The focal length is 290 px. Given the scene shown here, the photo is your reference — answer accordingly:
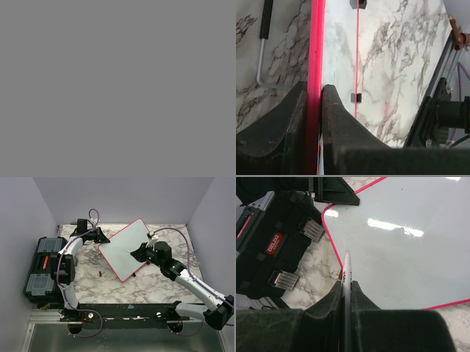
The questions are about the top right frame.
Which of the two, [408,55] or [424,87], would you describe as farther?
[424,87]

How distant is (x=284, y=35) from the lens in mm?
350

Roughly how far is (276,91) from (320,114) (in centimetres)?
23.0

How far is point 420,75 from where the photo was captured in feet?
2.199

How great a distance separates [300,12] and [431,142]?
0.457 meters

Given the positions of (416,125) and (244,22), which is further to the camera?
(416,125)

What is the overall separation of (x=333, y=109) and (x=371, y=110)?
15.78 inches

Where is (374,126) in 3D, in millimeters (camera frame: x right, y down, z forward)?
(36, 65, 515)

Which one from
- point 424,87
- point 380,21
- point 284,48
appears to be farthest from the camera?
point 424,87

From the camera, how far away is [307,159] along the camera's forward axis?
0.122m

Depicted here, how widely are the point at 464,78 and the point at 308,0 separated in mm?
675

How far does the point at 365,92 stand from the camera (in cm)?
49.3

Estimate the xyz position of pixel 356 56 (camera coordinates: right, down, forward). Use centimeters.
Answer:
(0.5, -5.0, 46.5)

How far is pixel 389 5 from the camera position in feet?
1.839

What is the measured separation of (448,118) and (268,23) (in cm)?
50.0

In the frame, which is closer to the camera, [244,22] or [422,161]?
[422,161]

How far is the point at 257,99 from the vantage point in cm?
31.9

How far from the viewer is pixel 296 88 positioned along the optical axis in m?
0.135

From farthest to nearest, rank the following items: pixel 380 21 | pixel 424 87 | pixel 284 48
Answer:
1. pixel 424 87
2. pixel 380 21
3. pixel 284 48

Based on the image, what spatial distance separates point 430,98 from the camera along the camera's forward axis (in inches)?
27.54

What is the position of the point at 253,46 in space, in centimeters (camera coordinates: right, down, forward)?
(-11.2, -4.6, 31.4)

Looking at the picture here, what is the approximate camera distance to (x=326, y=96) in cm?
12.5

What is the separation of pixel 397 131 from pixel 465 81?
1.467 feet
